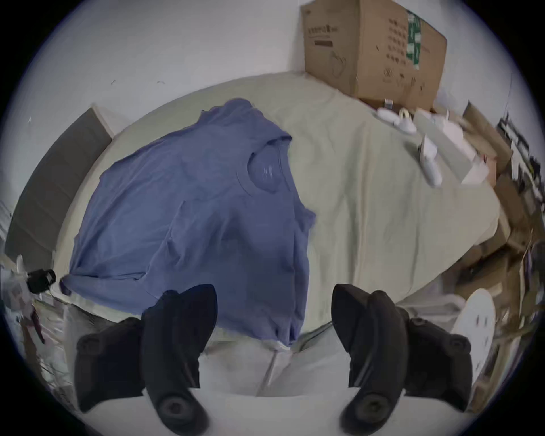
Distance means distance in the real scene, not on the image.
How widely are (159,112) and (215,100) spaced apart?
445mm

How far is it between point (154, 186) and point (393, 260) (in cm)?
44.6

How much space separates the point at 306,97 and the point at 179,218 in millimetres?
532

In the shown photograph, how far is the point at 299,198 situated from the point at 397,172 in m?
0.214

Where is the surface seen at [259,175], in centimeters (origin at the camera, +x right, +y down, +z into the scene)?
(-2.1, -7.0, 25.8)

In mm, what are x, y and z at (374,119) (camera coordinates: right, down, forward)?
(301, -289, 353)

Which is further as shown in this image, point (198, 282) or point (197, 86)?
point (197, 86)

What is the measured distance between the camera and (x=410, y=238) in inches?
7.13

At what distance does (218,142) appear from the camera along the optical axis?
1.074 ft

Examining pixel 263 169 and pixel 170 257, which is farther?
pixel 263 169

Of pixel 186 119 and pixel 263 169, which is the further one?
pixel 186 119

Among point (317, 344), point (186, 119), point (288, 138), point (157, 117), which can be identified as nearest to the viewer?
point (317, 344)

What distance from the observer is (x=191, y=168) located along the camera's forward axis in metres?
0.285

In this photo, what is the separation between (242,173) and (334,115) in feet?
1.023

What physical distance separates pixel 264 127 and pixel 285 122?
5.7 centimetres

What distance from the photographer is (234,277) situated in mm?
180

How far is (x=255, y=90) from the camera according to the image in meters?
0.525

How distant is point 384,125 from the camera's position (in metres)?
0.339

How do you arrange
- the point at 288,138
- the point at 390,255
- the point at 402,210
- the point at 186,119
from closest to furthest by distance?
the point at 390,255 → the point at 402,210 → the point at 288,138 → the point at 186,119

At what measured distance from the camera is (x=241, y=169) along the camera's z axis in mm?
270

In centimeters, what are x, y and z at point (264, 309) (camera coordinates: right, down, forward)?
(-0.8, 9.9, 15.8)

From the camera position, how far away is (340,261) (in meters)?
0.180

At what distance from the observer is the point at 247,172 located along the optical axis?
0.869 ft
